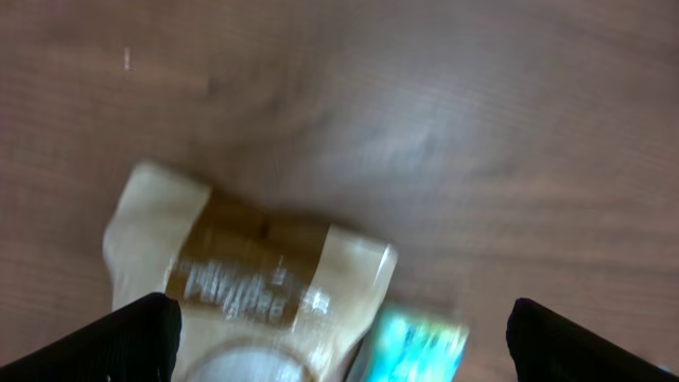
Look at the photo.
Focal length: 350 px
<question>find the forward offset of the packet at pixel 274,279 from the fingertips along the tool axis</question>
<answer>approximately 3.0 in</answer>
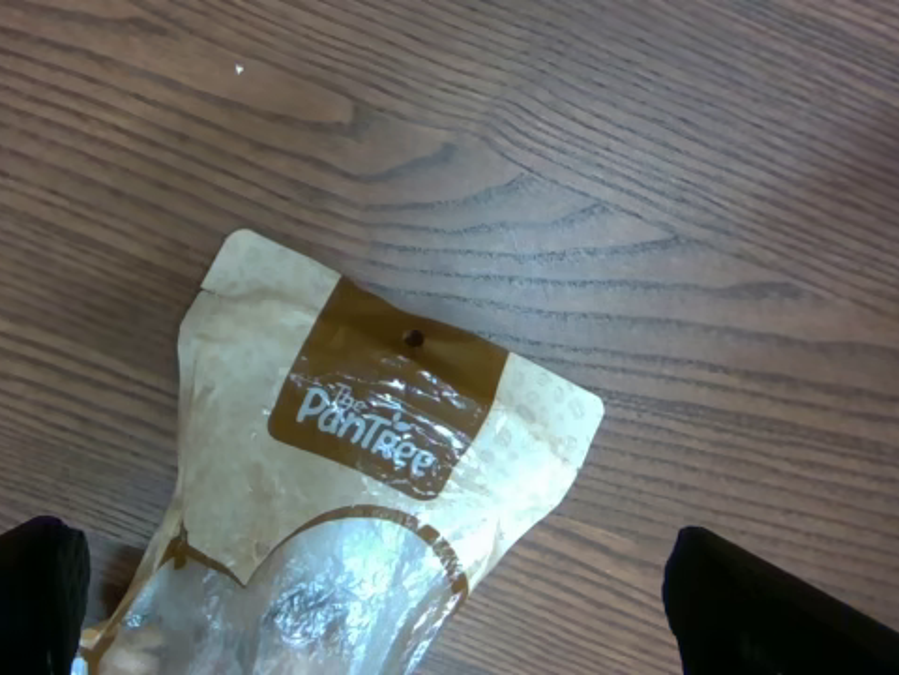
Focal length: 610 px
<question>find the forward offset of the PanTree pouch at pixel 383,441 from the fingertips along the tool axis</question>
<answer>approximately 4.3 in</answer>
